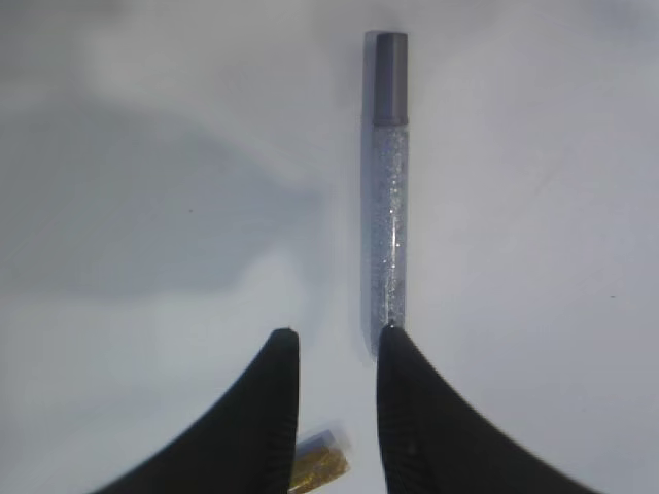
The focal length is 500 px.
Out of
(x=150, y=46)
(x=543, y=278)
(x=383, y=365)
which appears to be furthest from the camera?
(x=543, y=278)

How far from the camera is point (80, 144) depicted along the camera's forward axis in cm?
18.9

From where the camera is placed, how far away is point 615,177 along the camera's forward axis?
0.205 metres

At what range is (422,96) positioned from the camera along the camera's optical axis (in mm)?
195

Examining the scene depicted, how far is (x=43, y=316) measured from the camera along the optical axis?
0.655 feet

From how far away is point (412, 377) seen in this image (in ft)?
0.306

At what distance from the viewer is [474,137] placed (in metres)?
0.198

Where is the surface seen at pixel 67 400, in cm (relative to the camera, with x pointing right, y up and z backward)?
(-10.6, -6.9, -20.6)

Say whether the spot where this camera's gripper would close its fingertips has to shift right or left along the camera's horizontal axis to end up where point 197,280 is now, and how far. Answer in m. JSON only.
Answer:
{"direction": "left", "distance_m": 0.055}

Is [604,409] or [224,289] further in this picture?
[604,409]

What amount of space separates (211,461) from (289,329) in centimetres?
4.7

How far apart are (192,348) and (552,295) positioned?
0.150 meters

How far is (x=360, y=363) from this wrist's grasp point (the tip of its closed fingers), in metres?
0.095

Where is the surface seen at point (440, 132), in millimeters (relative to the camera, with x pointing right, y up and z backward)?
(43, 38, -197)

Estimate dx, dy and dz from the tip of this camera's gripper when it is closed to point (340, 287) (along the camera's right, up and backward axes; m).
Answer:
(0.002, 0.009, -0.085)

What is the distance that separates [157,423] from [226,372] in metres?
0.036

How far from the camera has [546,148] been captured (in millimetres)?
201

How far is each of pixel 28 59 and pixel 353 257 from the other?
140mm

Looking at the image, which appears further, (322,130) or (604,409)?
(604,409)

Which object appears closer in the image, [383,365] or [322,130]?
[383,365]

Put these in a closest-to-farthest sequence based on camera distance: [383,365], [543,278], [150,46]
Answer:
[383,365], [150,46], [543,278]

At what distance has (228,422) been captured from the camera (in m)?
0.079

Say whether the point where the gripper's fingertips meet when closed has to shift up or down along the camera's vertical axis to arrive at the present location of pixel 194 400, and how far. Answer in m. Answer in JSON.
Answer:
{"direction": "down", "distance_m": 0.039}

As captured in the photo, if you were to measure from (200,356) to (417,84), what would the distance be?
0.138 meters

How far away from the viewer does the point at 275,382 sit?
3.59 inches

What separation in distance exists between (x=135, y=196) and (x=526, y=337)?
0.169 m

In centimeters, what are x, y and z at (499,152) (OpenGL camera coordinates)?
(6.7, 3.1, -20.0)
